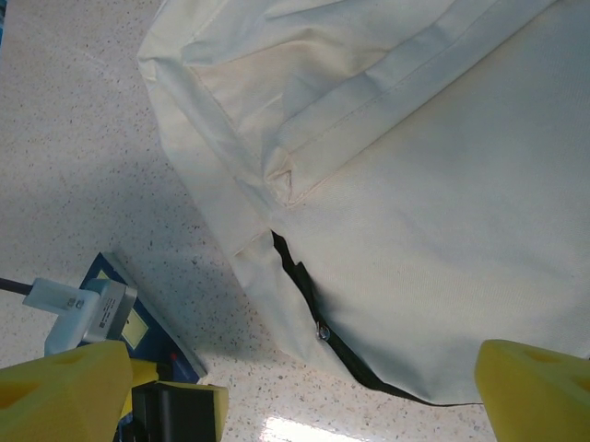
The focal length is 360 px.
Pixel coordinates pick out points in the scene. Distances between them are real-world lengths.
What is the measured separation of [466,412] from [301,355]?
11.5cm

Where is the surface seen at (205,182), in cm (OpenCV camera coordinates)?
(-8.2, -3.8, 32.3)

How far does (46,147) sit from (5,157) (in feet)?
0.350

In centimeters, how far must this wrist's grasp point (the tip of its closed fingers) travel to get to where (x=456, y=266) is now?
14.1

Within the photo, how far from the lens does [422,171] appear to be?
212 mm

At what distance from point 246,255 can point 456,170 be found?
0.569ft

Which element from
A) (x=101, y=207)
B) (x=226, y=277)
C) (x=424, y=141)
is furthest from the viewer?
(x=101, y=207)

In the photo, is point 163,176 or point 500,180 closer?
point 500,180

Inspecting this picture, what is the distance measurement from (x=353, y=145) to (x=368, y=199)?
0.033 meters

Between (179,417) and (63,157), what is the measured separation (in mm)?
408

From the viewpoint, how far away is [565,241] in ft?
0.572

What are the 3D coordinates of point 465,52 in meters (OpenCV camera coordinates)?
(0.092, -0.094, 0.195)

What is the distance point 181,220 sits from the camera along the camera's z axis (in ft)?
1.209

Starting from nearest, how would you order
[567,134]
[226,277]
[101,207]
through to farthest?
[567,134], [226,277], [101,207]

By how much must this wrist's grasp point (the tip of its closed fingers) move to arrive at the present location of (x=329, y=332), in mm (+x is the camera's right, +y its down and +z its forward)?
(21, 38, 150)

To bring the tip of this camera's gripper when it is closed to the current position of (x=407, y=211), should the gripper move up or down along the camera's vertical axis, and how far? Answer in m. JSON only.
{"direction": "up", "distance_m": 0.043}

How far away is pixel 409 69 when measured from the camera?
0.207m

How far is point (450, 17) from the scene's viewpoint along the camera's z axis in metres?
0.198

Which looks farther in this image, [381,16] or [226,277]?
[226,277]

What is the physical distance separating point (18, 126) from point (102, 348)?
61.0 centimetres

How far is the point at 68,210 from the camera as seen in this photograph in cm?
45.6

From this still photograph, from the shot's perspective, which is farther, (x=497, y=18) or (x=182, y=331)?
(x=182, y=331)

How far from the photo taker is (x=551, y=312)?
179 millimetres

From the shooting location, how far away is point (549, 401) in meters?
0.067

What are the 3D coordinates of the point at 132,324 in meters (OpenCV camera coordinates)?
(-0.165, 0.101, 0.361)

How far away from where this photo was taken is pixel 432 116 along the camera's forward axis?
0.209 meters

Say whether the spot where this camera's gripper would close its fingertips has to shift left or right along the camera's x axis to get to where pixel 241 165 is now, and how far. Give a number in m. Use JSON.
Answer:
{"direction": "left", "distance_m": 0.046}
